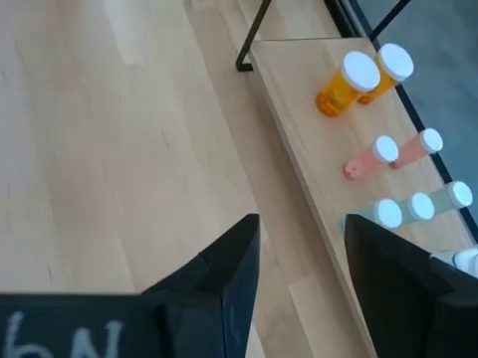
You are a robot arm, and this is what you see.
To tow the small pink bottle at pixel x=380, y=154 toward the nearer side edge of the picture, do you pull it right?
Yes
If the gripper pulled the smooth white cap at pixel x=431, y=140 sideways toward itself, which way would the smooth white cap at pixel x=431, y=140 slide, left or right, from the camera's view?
Left
